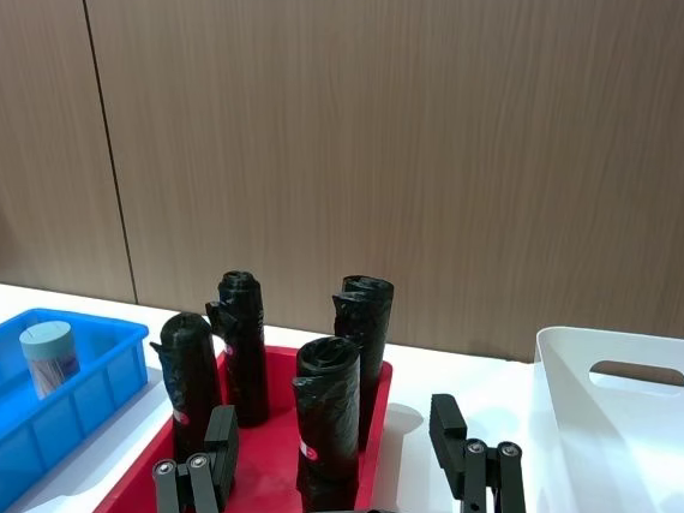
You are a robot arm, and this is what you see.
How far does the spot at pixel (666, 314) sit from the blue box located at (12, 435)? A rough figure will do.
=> 663 mm
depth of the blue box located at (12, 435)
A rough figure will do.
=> 369 mm
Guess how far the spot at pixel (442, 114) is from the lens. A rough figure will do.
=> 529 mm
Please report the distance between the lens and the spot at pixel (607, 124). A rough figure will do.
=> 490 mm
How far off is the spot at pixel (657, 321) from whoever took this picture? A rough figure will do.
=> 548 mm
